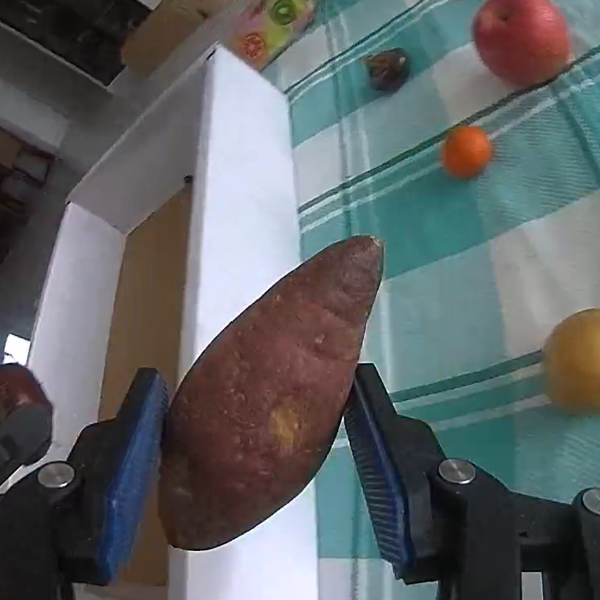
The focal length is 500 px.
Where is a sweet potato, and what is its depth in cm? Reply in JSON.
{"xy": [255, 411], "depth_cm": 9.9}
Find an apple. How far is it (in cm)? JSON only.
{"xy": [519, 27], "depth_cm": 24.8}
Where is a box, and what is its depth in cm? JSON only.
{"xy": [185, 9], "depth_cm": 262.0}
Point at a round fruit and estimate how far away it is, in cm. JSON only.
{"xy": [590, 350], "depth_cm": 16.6}
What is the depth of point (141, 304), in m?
0.55
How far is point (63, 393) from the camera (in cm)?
50.3
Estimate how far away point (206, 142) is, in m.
0.37
